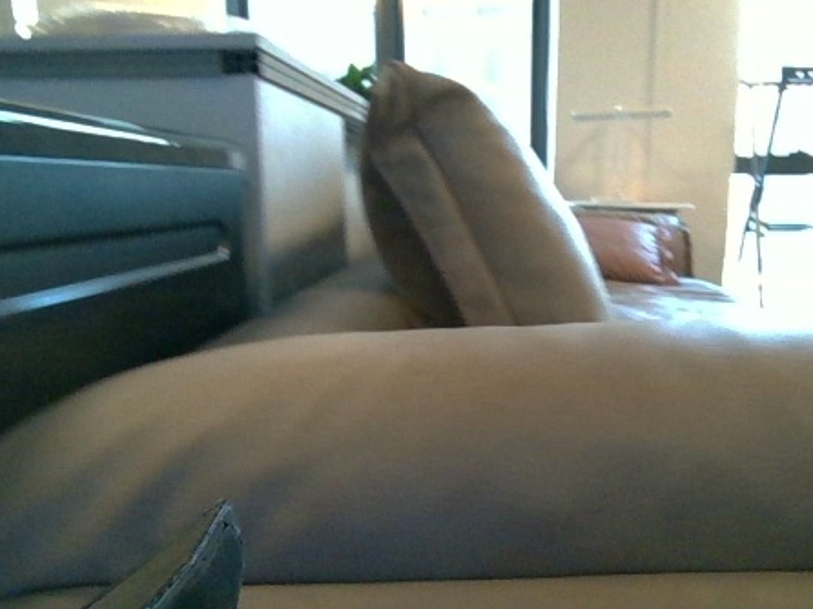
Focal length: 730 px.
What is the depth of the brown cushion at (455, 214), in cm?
64.7
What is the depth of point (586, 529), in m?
0.287
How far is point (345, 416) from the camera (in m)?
0.306
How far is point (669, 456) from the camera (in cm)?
29.0
